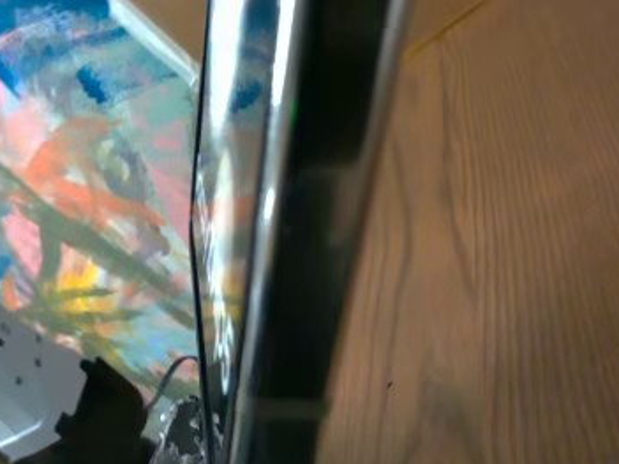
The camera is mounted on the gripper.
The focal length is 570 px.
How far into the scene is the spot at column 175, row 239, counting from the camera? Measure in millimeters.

about 1049 millimeters

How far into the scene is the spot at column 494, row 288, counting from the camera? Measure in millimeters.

about 411 millimeters

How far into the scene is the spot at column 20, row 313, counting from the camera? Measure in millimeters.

about 1268 millimeters

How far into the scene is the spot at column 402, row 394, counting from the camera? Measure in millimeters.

about 404 millimeters

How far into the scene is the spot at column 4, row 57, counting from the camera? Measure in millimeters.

about 828 millimeters

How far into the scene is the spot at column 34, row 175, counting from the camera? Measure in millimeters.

about 985 millimeters

